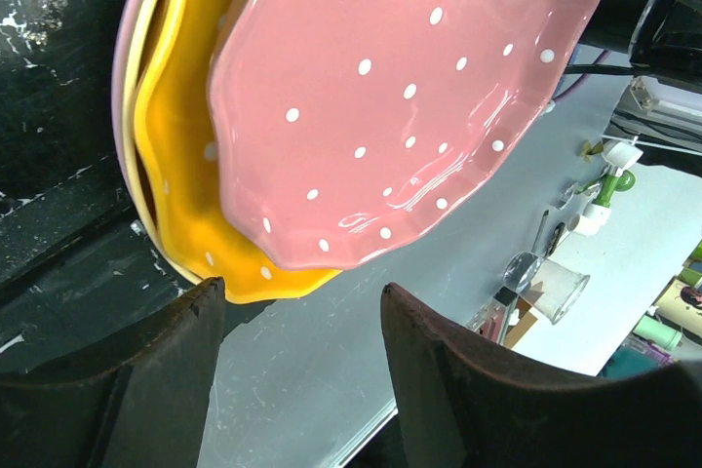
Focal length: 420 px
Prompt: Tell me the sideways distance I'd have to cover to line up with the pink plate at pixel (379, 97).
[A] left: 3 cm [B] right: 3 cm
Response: B

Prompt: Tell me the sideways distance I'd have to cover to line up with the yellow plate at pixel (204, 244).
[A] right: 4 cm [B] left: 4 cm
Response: B

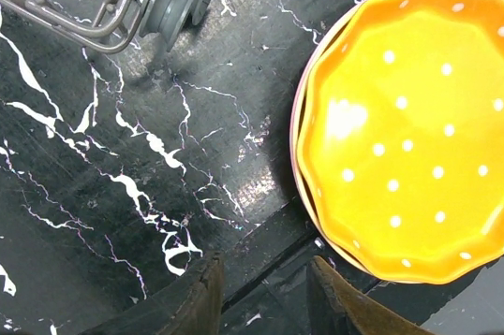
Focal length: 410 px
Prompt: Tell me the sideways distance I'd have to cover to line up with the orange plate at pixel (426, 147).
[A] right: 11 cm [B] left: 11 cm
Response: A

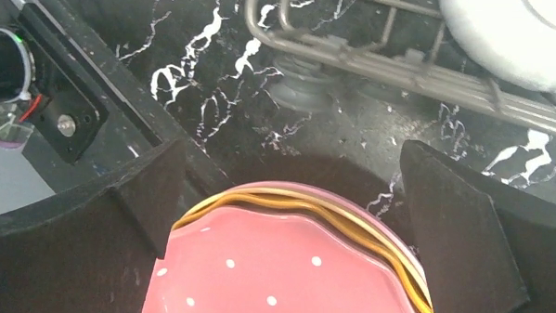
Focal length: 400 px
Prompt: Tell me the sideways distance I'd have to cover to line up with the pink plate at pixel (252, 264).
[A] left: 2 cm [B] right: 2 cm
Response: A

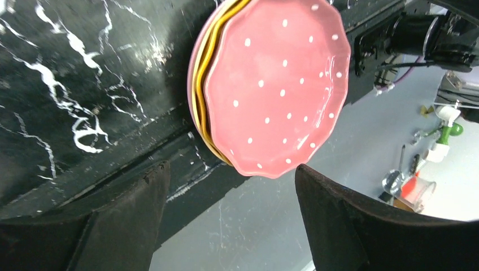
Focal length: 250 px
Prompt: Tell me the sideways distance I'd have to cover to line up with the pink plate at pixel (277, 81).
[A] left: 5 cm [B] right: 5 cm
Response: B

